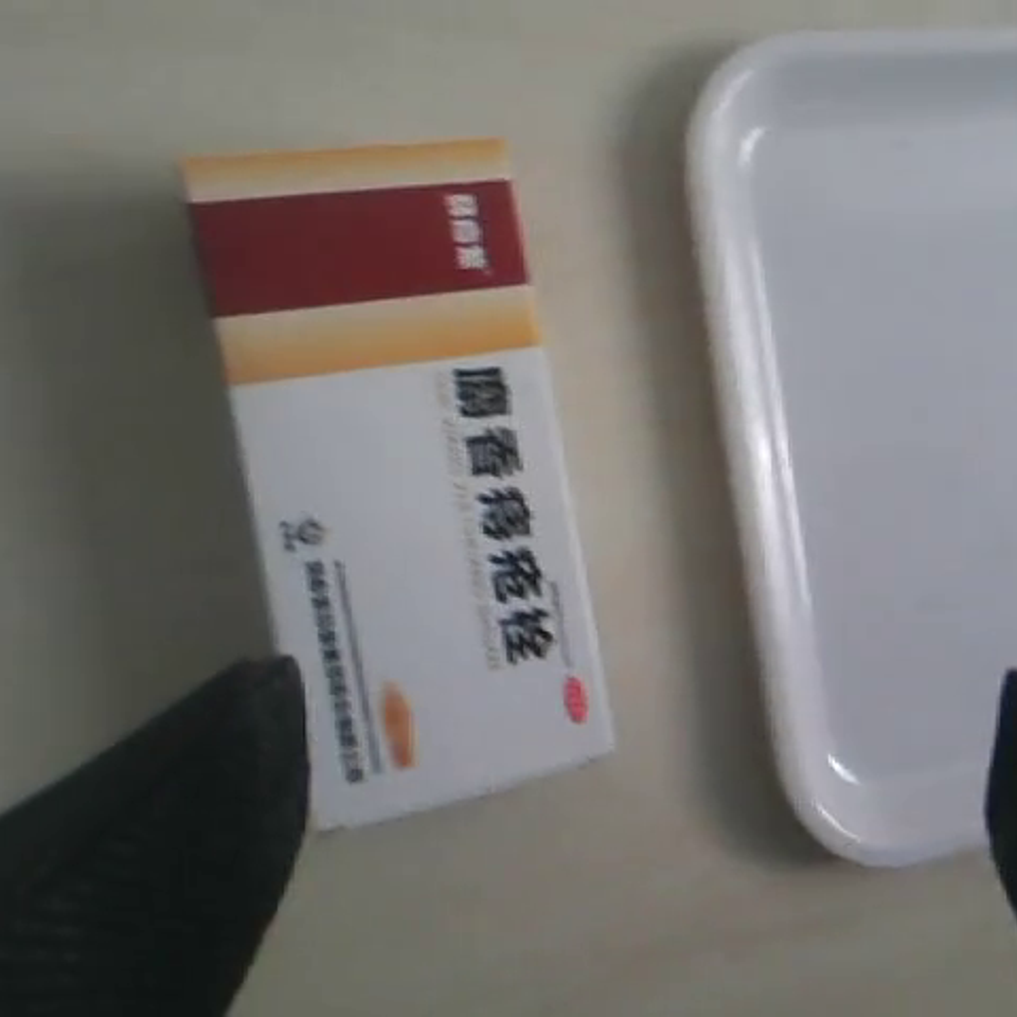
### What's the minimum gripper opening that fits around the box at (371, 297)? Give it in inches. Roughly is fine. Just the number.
2

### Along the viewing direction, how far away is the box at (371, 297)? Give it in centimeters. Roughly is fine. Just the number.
19

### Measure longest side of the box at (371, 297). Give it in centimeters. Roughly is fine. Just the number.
12

